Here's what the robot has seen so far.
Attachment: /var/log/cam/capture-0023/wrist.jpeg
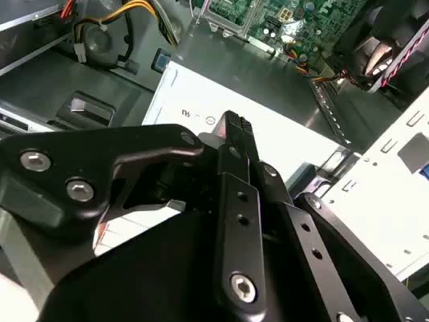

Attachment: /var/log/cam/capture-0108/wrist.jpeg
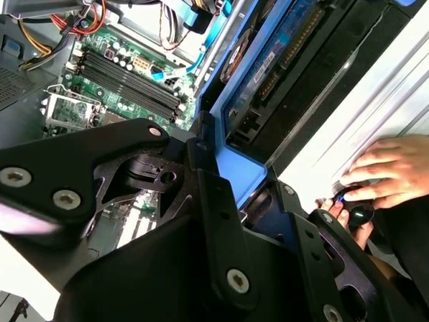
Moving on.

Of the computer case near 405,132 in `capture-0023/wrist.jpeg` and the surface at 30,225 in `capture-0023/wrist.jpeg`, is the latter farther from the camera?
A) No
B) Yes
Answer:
A
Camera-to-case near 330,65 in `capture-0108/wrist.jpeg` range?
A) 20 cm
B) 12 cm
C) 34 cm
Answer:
B
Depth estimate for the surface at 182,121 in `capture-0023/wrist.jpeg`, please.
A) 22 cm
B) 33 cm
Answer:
A
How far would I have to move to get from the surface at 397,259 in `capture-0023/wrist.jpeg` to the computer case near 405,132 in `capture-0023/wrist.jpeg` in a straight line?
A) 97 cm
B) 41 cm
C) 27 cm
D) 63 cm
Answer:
B
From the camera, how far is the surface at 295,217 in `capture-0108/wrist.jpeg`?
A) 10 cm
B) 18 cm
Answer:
A
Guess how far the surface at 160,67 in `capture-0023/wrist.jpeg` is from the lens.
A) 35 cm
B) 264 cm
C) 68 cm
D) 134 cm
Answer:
A
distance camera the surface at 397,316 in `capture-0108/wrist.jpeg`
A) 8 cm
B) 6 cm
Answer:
A
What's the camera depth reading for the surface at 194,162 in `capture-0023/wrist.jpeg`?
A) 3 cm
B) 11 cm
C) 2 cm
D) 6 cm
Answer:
B
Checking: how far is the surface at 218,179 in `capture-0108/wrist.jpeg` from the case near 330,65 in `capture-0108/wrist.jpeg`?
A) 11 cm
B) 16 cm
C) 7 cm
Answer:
C
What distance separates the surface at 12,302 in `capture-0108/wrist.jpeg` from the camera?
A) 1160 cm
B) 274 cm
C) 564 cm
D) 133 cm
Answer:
D
